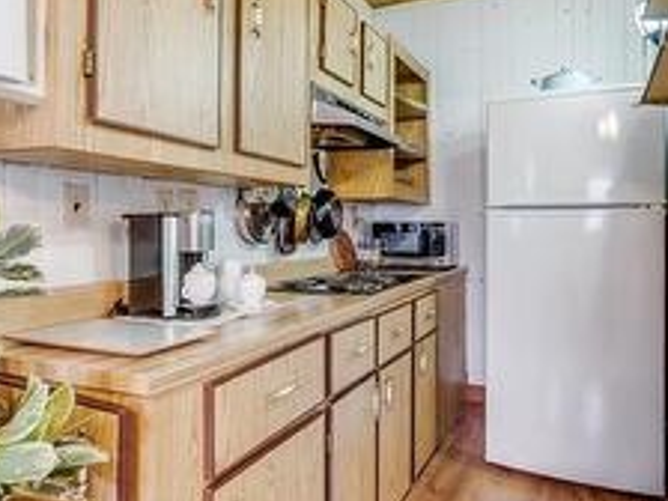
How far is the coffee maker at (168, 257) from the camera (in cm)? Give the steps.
Edge pixels: (168, 211), (168, 317)
Real size ≈ 27.5 cm
Size in the image = 317 - 211 = 106 px
Focal length ≈ 560 px
Distance = focal length · real size / size in the image = 560 · 27.5 / 106 = 145.3 cm
